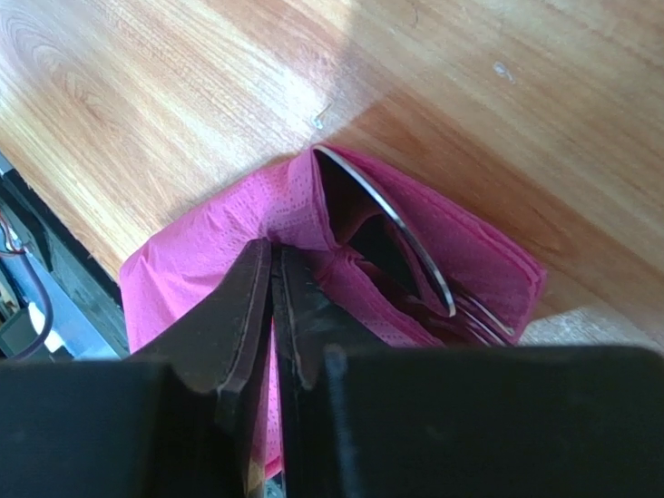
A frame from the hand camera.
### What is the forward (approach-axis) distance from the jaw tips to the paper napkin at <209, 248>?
0.4 inches

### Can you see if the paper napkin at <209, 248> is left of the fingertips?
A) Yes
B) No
A)

